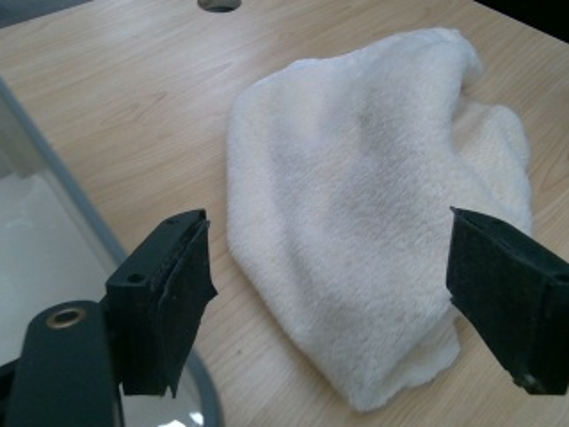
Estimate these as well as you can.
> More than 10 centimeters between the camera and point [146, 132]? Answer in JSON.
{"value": true}
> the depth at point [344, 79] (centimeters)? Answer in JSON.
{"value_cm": 27.9}
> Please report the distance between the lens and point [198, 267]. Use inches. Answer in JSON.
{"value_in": 3.6}
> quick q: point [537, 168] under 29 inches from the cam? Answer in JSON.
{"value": true}
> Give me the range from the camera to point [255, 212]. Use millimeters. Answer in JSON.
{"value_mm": 244}
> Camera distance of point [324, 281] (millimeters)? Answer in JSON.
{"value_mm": 202}
